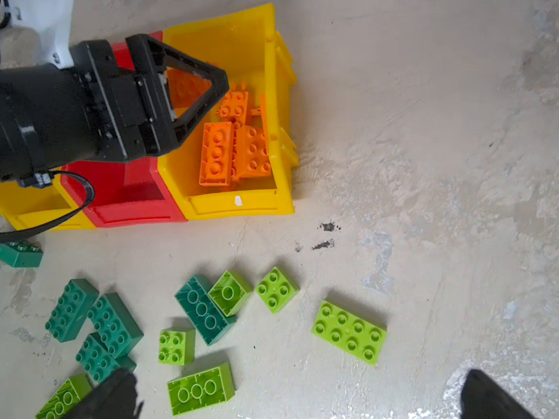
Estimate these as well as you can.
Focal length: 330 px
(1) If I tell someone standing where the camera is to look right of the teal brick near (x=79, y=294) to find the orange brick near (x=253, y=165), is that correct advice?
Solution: yes
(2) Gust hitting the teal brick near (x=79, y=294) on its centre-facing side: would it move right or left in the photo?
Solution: left
